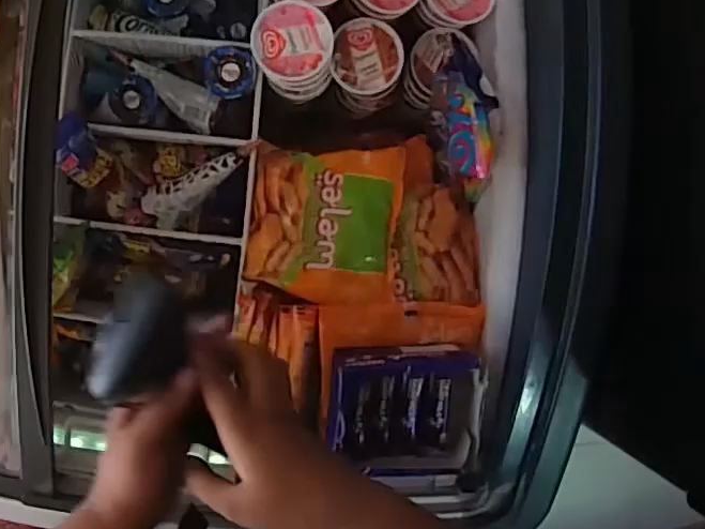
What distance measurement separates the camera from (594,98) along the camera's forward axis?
0.522m

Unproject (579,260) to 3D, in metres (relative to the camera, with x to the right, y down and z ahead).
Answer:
(0.198, 0.004, 0.546)

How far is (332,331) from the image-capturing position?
623 millimetres

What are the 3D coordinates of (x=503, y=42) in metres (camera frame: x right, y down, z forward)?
(0.150, -0.198, 0.587)

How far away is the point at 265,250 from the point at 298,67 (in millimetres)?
177

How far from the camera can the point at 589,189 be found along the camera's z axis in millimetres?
536

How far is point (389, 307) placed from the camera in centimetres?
63.5

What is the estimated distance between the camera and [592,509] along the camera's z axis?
1369mm

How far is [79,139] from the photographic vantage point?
1.929 ft

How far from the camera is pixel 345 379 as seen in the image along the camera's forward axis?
0.592 meters

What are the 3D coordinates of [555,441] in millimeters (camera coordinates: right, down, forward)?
(195, 166, 581)

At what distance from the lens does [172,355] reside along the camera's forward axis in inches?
15.79

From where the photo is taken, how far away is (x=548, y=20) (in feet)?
1.719
